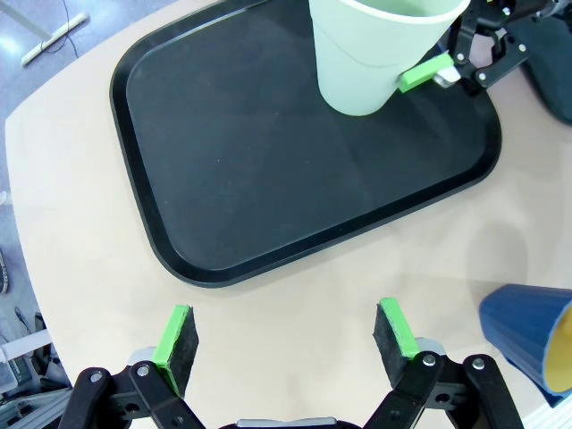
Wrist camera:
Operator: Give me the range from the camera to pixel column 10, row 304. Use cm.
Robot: 121.2 centimeters or so.
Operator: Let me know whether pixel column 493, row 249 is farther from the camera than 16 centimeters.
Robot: yes
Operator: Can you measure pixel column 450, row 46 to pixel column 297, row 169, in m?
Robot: Straight line: 0.160 meters.
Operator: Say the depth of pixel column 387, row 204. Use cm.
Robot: Approximately 27.1 centimeters.
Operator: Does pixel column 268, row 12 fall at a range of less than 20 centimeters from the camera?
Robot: no
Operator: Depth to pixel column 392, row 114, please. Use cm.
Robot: Close to 27.3 centimeters.
